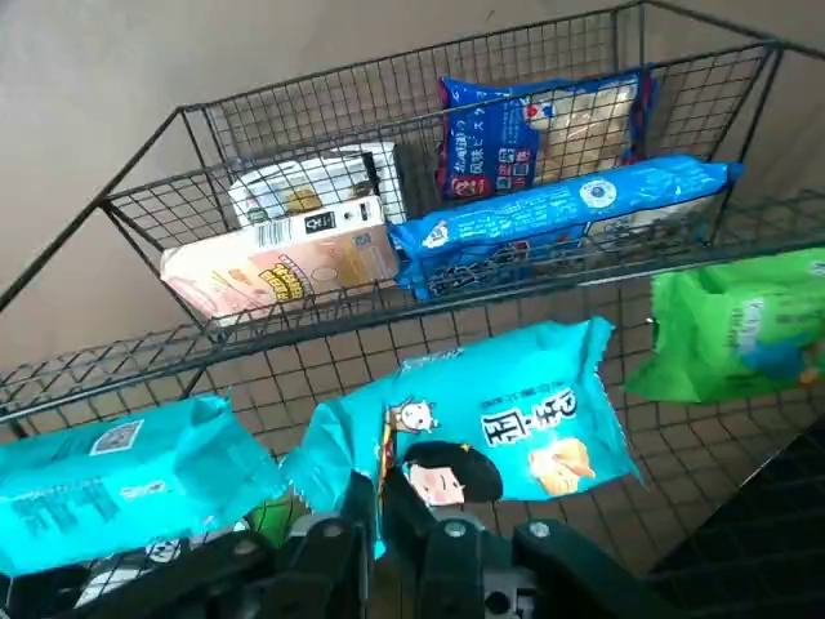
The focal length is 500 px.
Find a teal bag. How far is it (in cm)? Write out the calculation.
Location: (173, 471)
Endpoints: (115, 420), (146, 544)
Span in pixels = √((146 − 115)² + (544 − 420)²) = 128 px
Actual span ≈ 4.8 cm
Distance from the camera = focal length × actual span ÷ span in pixels = 500 × 4.8 ÷ 128 = 18.8 cm
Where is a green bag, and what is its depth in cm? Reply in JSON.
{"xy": [740, 334], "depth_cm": 15.3}
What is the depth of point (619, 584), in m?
0.087
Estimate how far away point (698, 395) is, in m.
0.174
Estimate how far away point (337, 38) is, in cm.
45.2
